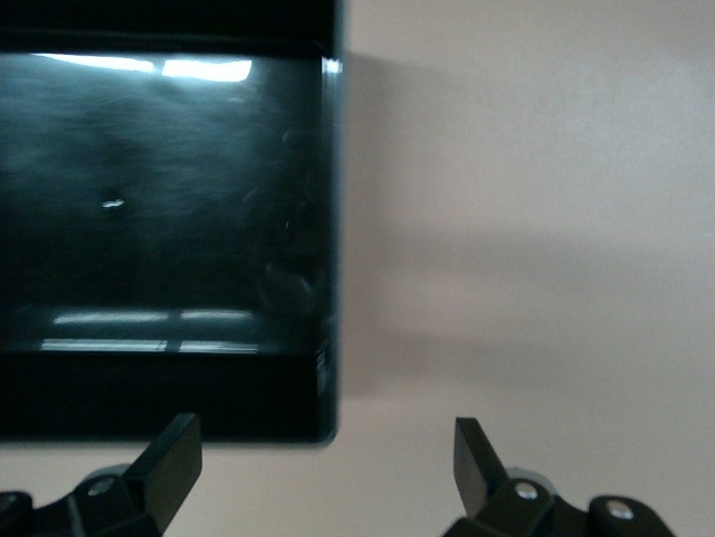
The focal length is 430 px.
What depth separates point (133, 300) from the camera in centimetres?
31.9

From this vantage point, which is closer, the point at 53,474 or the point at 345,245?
the point at 345,245

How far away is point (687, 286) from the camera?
33.9 centimetres

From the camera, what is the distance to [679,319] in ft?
1.135

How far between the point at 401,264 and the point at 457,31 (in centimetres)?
16.1

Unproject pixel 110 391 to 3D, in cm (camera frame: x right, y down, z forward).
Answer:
(-17.0, 8.2, 29.2)

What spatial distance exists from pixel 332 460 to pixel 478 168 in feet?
0.867

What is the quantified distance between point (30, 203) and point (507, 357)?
371 mm

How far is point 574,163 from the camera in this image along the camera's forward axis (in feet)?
1.012

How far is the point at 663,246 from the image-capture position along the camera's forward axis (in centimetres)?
32.8

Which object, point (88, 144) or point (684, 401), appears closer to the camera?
point (88, 144)

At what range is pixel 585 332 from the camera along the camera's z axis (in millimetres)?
345

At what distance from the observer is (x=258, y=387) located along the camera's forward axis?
0.302 m

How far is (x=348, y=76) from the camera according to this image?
11.27 inches

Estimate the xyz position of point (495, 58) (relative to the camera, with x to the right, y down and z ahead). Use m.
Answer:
(0.090, -0.141, 0.287)

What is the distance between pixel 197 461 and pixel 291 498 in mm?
263

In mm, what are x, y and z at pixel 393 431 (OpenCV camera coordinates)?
(28, 135, 361)

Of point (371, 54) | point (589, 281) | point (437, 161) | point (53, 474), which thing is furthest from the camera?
point (53, 474)

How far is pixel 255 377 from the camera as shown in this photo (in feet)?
1.022

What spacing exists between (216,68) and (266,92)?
0.035 metres

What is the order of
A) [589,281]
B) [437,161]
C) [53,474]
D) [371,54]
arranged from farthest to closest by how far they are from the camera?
[53,474] → [589,281] → [437,161] → [371,54]

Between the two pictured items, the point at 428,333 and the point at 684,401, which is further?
the point at 684,401

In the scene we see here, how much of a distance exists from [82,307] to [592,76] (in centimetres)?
40.0
